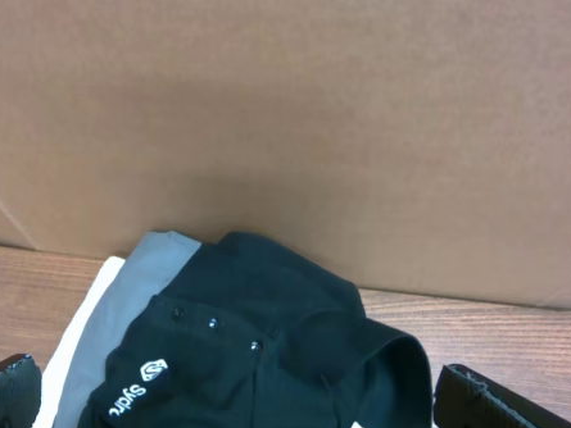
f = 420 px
the small white logo located at column 154, row 367 horizontal offset from tool tip = left by 2.7 in
the light-blue cloth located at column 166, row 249 horizontal offset from tool tip = left by 3.1 in
